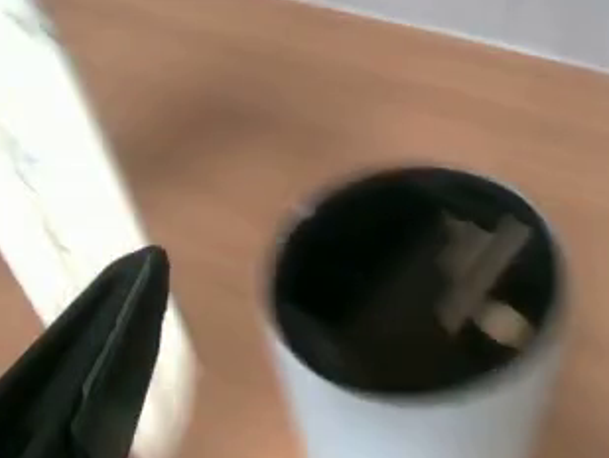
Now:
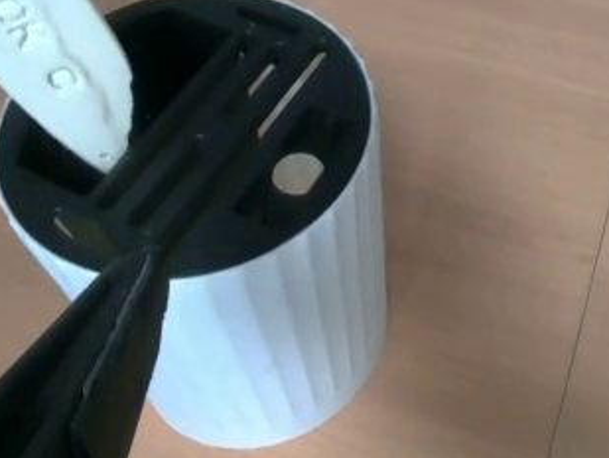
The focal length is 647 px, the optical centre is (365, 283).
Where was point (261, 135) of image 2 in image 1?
[472, 282]
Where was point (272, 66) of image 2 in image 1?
[478, 230]
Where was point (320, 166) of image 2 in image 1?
[518, 320]
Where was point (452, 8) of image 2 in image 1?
[595, 157]
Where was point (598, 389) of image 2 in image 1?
out of view
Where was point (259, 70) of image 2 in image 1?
[467, 233]
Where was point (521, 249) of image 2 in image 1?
out of view
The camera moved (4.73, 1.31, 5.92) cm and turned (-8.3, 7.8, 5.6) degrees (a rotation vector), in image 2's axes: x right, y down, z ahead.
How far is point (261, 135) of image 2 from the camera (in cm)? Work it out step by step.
Same point in image 1: (472, 282)
Lens distortion: small
Without the rotation = (472, 282) rotated by (8.3, -7.8, -5.6) degrees = (378, 182)
Disparity in x = 378 − 261 = 117 px
Pixels from centre = 378 − 365 = 13 px
Depth = (focal length × move right − pixels from centre × move ahead) / disparity = (647 × 4.73 − 13 × 5.92) / 117 = (3060.31 − 76.96) / 117 = 2983.35 / 117 = 25.5 cm
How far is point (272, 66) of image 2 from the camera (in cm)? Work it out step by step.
Same point in image 1: (478, 230)
Lens distortion: small
Without the rotation = (478, 230) rotated by (8.3, -7.8, -5.6) degrees = (380, 129)
Disparity in x = 380 − 272 = 108 px
Pixels from centre = 380 − 365 = 15 px
Depth = (focal length × move right − pixels from centre × move ahead) / disparity = (647 × 4.73 − 15 × 5.92) / 108 = (3060.31 − 88.8) / 108 = 2971.51 / 108 = 27.5 cm
